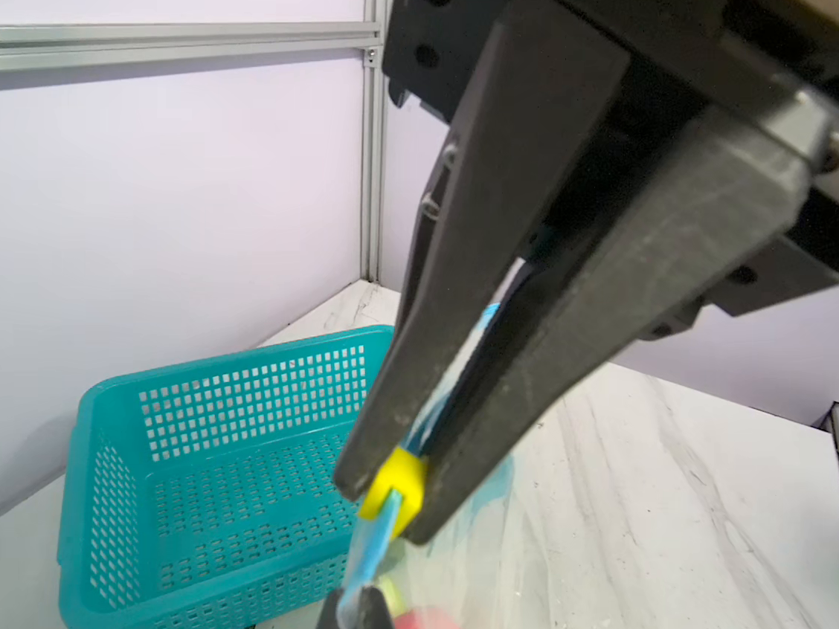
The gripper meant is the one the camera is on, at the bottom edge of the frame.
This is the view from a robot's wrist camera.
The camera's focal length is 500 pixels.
required lateral move for the teal basket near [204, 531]:
left
fingers to the teal basket forward along the approach axis:
29.6 cm
